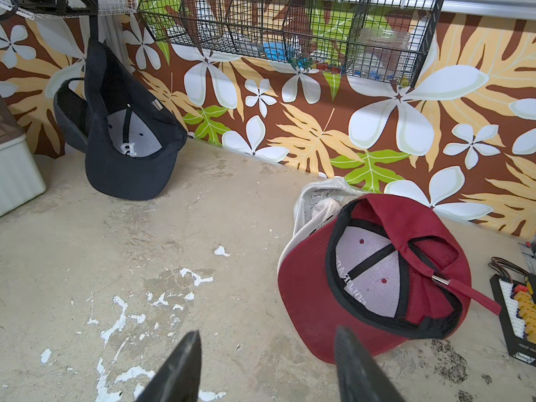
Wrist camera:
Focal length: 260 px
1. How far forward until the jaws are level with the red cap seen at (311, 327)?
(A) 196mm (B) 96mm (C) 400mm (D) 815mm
(A) 196mm
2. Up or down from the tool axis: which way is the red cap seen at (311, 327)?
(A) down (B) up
(A) down
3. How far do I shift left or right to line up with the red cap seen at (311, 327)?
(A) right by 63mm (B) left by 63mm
(A) right by 63mm
